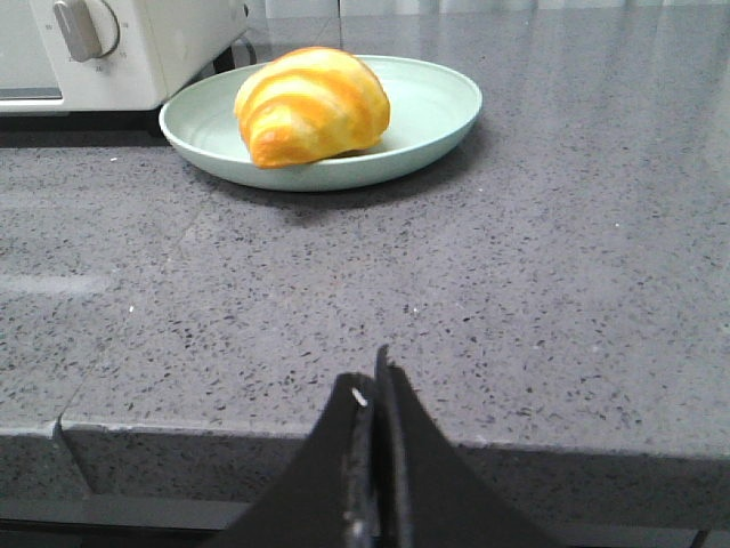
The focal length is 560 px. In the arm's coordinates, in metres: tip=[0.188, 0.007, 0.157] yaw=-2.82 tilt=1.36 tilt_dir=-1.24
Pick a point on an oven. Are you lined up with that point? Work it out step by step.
Oven: pixel (127, 47)
Going straight down, the gripper lands: below the picture
Offset right in the picture ≈ -0.136 m
Offset up in the picture ≈ 0.261 m
Picture right, in the arm's axes = (cos(yaw), sin(yaw)) = (cos(-2.82), sin(-2.82)) = (-0.949, -0.316)
Picture up, in the arm's axes = (-sin(yaw), cos(yaw)) = (0.316, -0.949)
Move = offset right × picture right + offset up × picture up = -0.136 × (-0.949, -0.316) + 0.261 × (0.316, -0.949) = (0.212, -0.205) m
Target = tip + move = (0.188, 0.007) + (0.212, -0.205) = (0.400, -0.198) m
Distance to move = √(0.212² + (-0.205)²) = 0.295 m
Lined up (within 0.02 m)? 0.295 ≥ 0.02, so no
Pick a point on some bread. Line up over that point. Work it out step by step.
Bread: pixel (310, 105)
Going straight down, the gripper lands: below the picture
Offset right in the picture ≈ -0.026 m
Offset up in the picture ≈ 0.181 m
Picture right, in the arm's axes = (cos(yaw), sin(yaw)) = (cos(-2.82), sin(-2.82)) = (-0.949, -0.316)
Picture up, in the arm's axes = (-sin(yaw), cos(yaw)) = (0.316, -0.949)
Move = offset right × picture right + offset up × picture up = -0.026 × (-0.949, -0.316) + 0.181 × (0.316, -0.949) = (0.082, -0.164) m
Target = tip + move = (0.188, 0.007) + (0.082, -0.164) = (0.270, -0.157) m
Distance to move = √(0.082² + (-0.164)²) = 0.183 m
Lined up already (within 0.02 m)? 0.183 ≥ 0.02, so no
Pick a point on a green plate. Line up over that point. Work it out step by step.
Green plate: pixel (439, 109)
Going straight down, the gripper lands: below the picture
Offset right in the picture ≈ 0.047 m
Offset up in the picture ≈ 0.293 m
Picture right, in the arm's axes = (cos(yaw), sin(yaw)) = (cos(-2.82), sin(-2.82)) = (-0.949, -0.316)
Picture up, in the arm's axes = (-sin(yaw), cos(yaw)) = (0.316, -0.949)
Move = offset right × picture right + offset up × picture up = 0.047 × (-0.949, -0.316) + 0.293 × (0.316, -0.949) = (0.048, -0.293) m
Target = tip + move = (0.188, 0.007) + (0.048, -0.293) = (0.236, -0.286) m
Distance to move = √(0.048² + (-0.293)²) = 0.297 m
Lined up already (within 0.02 m)? 0.297 ≥ 0.02, so no
